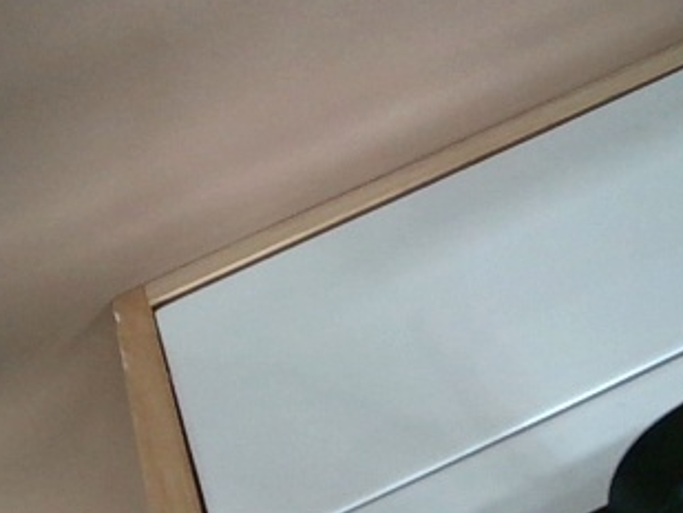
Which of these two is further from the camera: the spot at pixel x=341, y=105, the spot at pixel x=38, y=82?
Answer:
spot at pixel x=341, y=105
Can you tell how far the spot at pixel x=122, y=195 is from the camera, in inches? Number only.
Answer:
10.0
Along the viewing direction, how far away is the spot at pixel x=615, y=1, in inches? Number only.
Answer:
10.9
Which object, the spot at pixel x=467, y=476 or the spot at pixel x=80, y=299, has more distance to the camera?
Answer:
spot at pixel x=80, y=299
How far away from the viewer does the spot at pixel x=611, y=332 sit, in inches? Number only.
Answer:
8.2
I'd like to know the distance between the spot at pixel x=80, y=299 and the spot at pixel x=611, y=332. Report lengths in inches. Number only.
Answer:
6.3
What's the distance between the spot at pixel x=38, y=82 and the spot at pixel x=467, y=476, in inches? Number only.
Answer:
5.9
